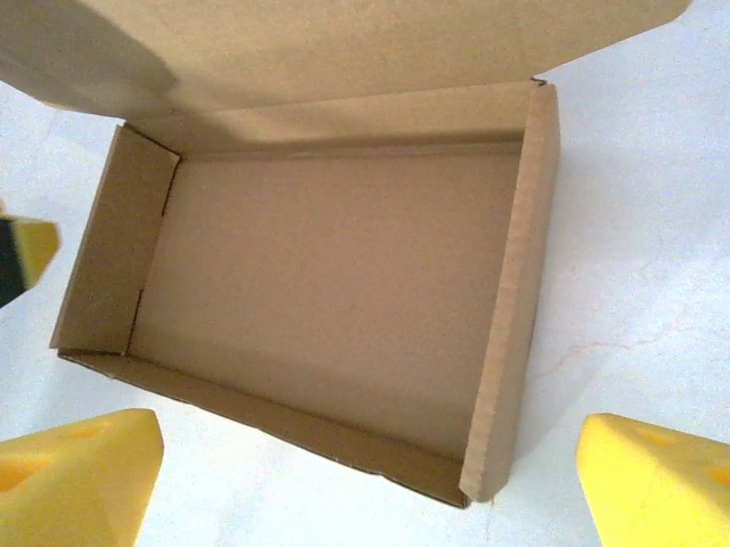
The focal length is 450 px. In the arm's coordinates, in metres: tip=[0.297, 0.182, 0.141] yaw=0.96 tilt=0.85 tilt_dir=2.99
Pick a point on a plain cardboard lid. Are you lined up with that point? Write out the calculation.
Plain cardboard lid: pixel (143, 59)
Spot straight below the gripper: (464, 420)
Error right in the image ~ -0.134 m
Error up in the image ~ 0.166 m
Image right, in the arm's axes = (cos(yaw), sin(yaw)) = (cos(0.96), sin(0.96)) = (0.574, 0.819)
Image up, in the arm's axes = (-sin(yaw), cos(yaw)) = (-0.819, 0.574)
Move = error right * image right + error up * image up = -0.134 * (0.574, 0.819) + 0.166 * (-0.819, 0.574) = (-0.213, -0.014) m
Goal = tip + move = (0.297, 0.182) + (-0.213, -0.014) = (0.084, 0.168) m
Distance to move = sqrt((-0.213)**2 + (-0.014)**2) = 0.213 m
Lined up (within 0.02 m)? 0.213 >= 0.02, so no
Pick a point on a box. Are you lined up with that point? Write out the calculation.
Box: pixel (310, 259)
Spot straight below the gripper: (464, 420)
Error right in the image ~ -0.102 m
Error up in the image ~ 0.090 m
Image right, in the arm's axes = (cos(yaw), sin(yaw)) = (cos(0.96), sin(0.96)) = (0.574, 0.819)
Image up, in the arm's axes = (-sin(yaw), cos(yaw)) = (-0.819, 0.574)
Move = error right * image right + error up * image up = -0.102 * (0.574, 0.819) + 0.090 * (-0.819, 0.574) = (-0.132, -0.032) m
Goal = tip + move = (0.297, 0.182) + (-0.132, -0.032) = (0.165, 0.150) m
Distance to move = sqrt((-0.132)**2 + (-0.032)**2) = 0.136 m
Lined up (within 0.02 m)? 0.136 >= 0.02, so no
